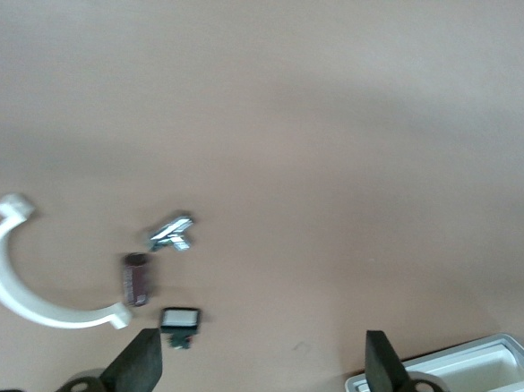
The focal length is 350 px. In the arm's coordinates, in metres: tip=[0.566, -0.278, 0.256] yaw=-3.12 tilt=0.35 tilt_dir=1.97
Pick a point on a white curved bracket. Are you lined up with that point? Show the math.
White curved bracket: pixel (12, 293)
Spot straight below the gripper: (245, 183)
Offset right in the picture ≈ -0.283 m
Offset up in the picture ≈ -0.116 m
Picture right, in the arm's axes = (cos(yaw), sin(yaw)) = (cos(-3.12), sin(-3.12)) = (-1.000, -0.022)
Picture up, in the arm's axes = (-sin(yaw), cos(yaw)) = (0.022, -1.000)
Move = offset right * picture right + offset up * picture up = -0.283 * (-1.000, -0.022) + (-0.116) * (0.022, -1.000) = (0.280, 0.122) m
Goal = tip + move = (0.566, -0.278) + (0.280, 0.122) = (0.846, -0.156) m
Distance to move = sqrt(0.280^2 + 0.122^2) = 0.305 m
Lined up (within 0.02 m)? 0.305 >= 0.02, so no
